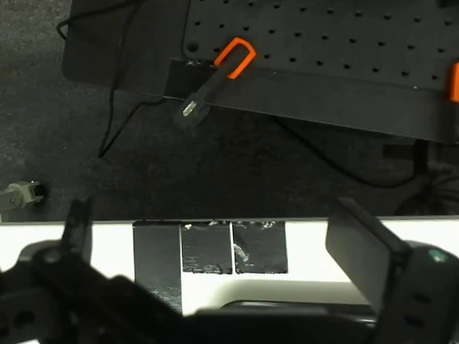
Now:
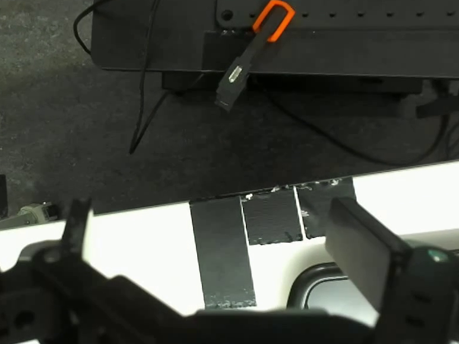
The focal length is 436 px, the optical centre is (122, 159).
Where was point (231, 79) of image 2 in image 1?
[185, 113]
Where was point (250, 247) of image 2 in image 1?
[183, 273]
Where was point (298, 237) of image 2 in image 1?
[228, 270]
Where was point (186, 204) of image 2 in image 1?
[130, 225]
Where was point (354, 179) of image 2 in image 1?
[287, 224]
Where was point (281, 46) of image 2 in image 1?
[242, 83]
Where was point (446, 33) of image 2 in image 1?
[399, 92]
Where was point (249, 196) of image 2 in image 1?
[188, 225]
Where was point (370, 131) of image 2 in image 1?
[358, 149]
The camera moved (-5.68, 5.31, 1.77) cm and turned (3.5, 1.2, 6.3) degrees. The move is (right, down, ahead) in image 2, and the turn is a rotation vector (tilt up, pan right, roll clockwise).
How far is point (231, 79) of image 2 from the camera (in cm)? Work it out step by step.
Match in image 1: (185, 113)
Lens distortion: small
Without the rotation = (185, 113) rotated by (-3.5, -1.2, -6.3) degrees = (172, 134)
Disparity in x = 172 - 231 = -59 px
Pixels from centre = 172 - 122 = 50 px
Depth = (focal length · move right - pixels from centre · move ahead) / disparity = (436 · (-5.68) - 50 · 1.77) / (-59) = (-2476.48 - 88.5) / (-59) = -2564.98 / (-59) = 43.5 cm
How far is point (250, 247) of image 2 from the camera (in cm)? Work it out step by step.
Match in image 1: (183, 273)
Lens distortion: small
Without the rotation = (183, 273) rotated by (-3.5, -1.2, -6.3) degrees = (188, 294)
Disparity in x = 188 - 250 = -62 px
Pixels from centre = 188 - 122 = 66 px
Depth = (focal length · move right - pixels from centre · move ahead) / disparity = (436 · (-5.68) - 66 · 1.77) / (-62) = (-2476.48 - 116.82) / (-62) = -2593.3 / (-62) = 41.8 cm
